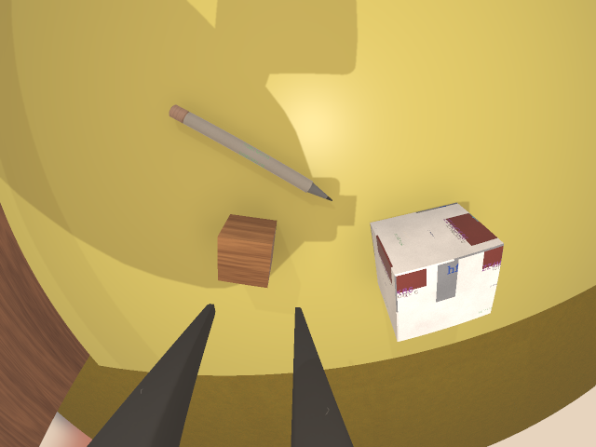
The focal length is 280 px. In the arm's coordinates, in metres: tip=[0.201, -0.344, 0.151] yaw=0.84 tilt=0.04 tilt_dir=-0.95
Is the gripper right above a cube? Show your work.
Cube: at (246, 250)
Going straight down, the gripper lands at: (274, 214)
Offset right in the picture: about -0.015 m
Offset up in the picture: about -0.010 m
Picture right, in the arm's axes = (cos(yaw), sin(yaw)) = (cos(0.84), sin(0.84)) = (0.667, 0.745)
Picture up, in the arm's axes = (-sin(yaw), cos(yaw)) = (-0.745, 0.667)
Move = offset right * picture right + offset up * picture up = -0.015 * (0.667, 0.745) + (-0.010) * (-0.745, 0.667) = (-0.003, -0.018) m
Goal = tip + move = (0.201, -0.344) + (-0.003, -0.018) = (0.198, -0.362) m
Distance to move = sqrt((-0.003)^2 + (-0.018)^2) = 0.018 m
Lined up (within 0.02 m)? 0.018 < 0.02, so yes
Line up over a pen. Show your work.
Pen: at (246, 151)
Going straight down, the gripper lands at: (274, 214)
Offset right in the picture: about -0.016 m
Offset up in the picture: about 0.050 m
Picture right, in the arm's axes = (cos(yaw), sin(yaw)) = (cos(0.84), sin(0.84)) = (0.667, 0.745)
Picture up, in the arm's axes = (-sin(yaw), cos(yaw)) = (-0.745, 0.667)
Move = offset right * picture right + offset up * picture up = -0.016 * (0.667, 0.745) + 0.050 * (-0.745, 0.667) = (-0.048, 0.021) m
Goal = tip + move = (0.201, -0.344) + (-0.048, 0.021) = (0.153, -0.323) m
Distance to move = sqrt((-0.048)^2 + 0.021^2) = 0.052 m
Lined up to begin with (within 0.02 m)? 0.052 >= 0.02, so no
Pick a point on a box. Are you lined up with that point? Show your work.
Box: at (435, 268)
Going straight down, the gripper lands at: (274, 214)
Offset right in the picture: about 0.097 m
Offset up in the picture: about -0.002 m
Picture right, in the arm's axes = (cos(yaw), sin(yaw)) = (cos(0.84), sin(0.84)) = (0.667, 0.745)
Picture up, in the arm's axes = (-sin(yaw), cos(yaw)) = (-0.745, 0.667)
Move = offset right * picture right + offset up * picture up = 0.097 * (0.667, 0.745) + (-0.002) * (-0.745, 0.667) = (0.066, 0.071) m
Goal = tip + move = (0.201, -0.344) + (0.066, 0.071) = (0.267, -0.273) m
Distance to move = sqrt(0.066^2 + 0.071^2) = 0.097 m
Lined up (within 0.02 m)? 0.097 >= 0.02, so no
